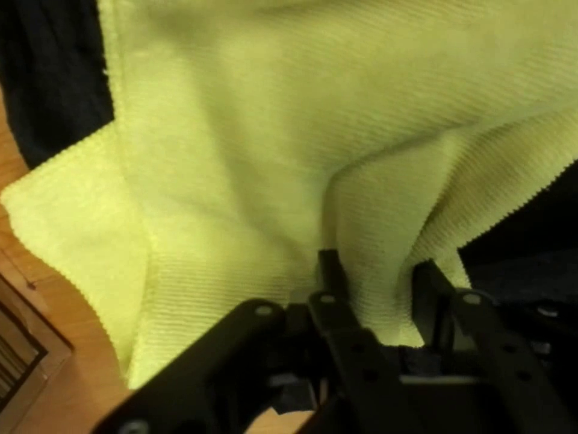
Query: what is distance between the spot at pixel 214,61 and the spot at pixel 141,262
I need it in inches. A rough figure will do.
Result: 3 inches.
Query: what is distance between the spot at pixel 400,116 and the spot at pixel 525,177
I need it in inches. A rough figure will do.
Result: 2 inches.
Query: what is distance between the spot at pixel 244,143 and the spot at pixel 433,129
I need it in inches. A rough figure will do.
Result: 2 inches.
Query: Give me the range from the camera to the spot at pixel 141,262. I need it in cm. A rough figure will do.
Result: 17 centimetres.
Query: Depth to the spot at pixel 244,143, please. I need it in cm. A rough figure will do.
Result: 14 centimetres.
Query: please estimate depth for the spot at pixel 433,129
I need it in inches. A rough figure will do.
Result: 5 inches.
